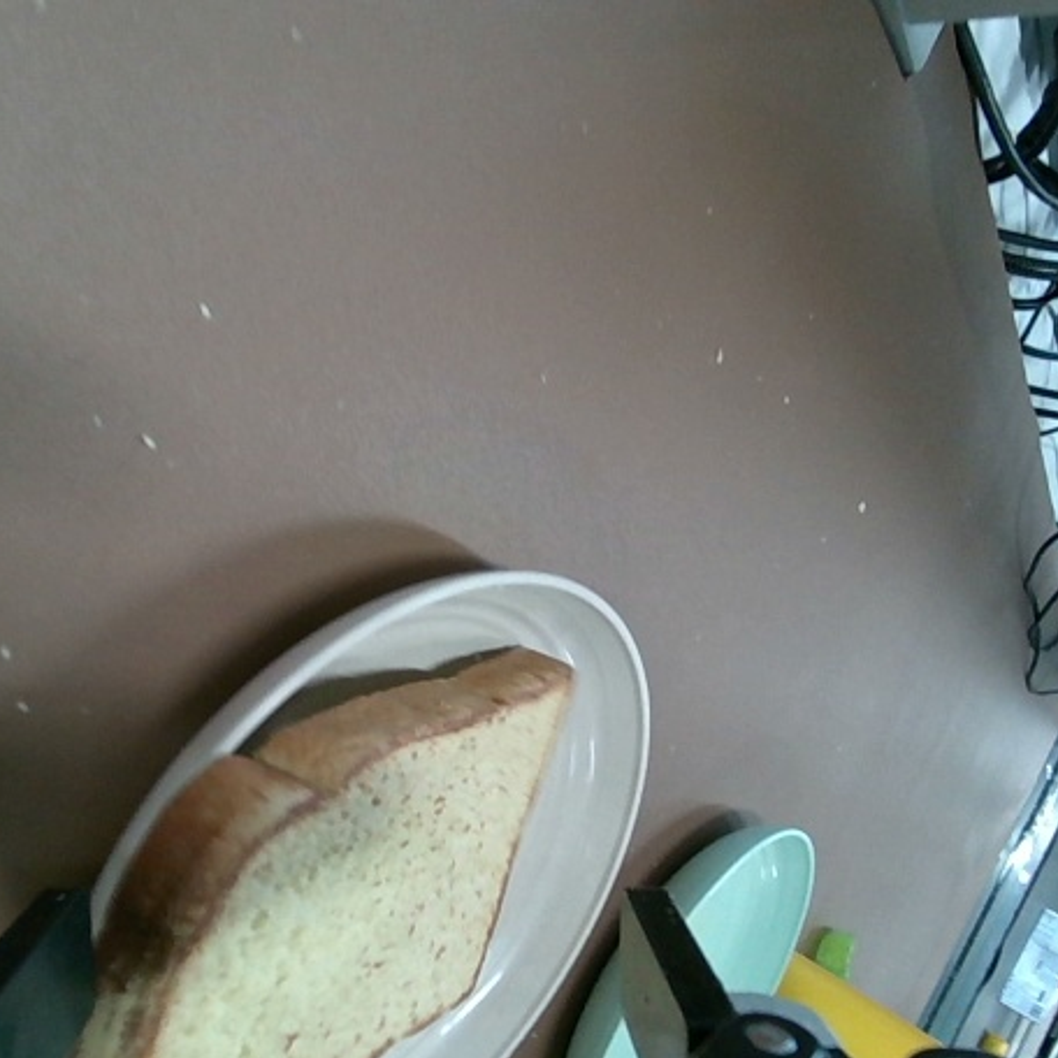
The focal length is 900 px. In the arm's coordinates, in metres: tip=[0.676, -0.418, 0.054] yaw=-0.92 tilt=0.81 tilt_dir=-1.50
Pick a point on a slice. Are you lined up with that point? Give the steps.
Slice: at (302, 915)
Going straight down, the gripper lands at: (306, 856)
Gap right in the image: about -0.003 m
Gap up in the image: about -0.015 m
Image right, in the arm's axes = (cos(yaw), sin(yaw)) = (cos(-0.92), sin(-0.92)) = (0.606, -0.796)
Image up, in the arm's axes = (-sin(yaw), cos(yaw)) = (0.796, 0.606)
Move = gap right * image right + gap up * image up = -0.003 * (0.606, -0.796) + (-0.015) * (0.796, 0.606) = (-0.014, -0.007) m
Goal = tip + move = (0.676, -0.418) + (-0.014, -0.007) = (0.662, -0.425) m
Distance to move = sqrt((-0.014)^2 + (-0.007)^2) = 0.016 m
Lined up (within 0.02 m)? 0.016 < 0.02, so yes
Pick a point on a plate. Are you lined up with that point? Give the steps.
Plate: at (564, 817)
Going straight down, the gripper lands at: (306, 856)
Gap right in the image: about 0.115 m
Gap up in the image: about -0.082 m (measured parallel to the ground, though from here the point appears above the landing spot)
Image right, in the arm's axes = (cos(yaw), sin(yaw)) = (cos(-0.92), sin(-0.92)) = (0.606, -0.796)
Image up, in the arm's axes = (-sin(yaw), cos(yaw)) = (0.796, 0.606)
Move = gap right * image right + gap up * image up = 0.115 * (0.606, -0.796) + (-0.082) * (0.796, 0.606) = (0.004, -0.141) m
Goal = tip + move = (0.676, -0.418) + (0.004, -0.141) = (0.680, -0.559) m
Distance to move = sqrt(0.004^2 + (-0.141)^2) = 0.141 m
Lined up (within 0.02 m)? 0.141 >= 0.02, so no
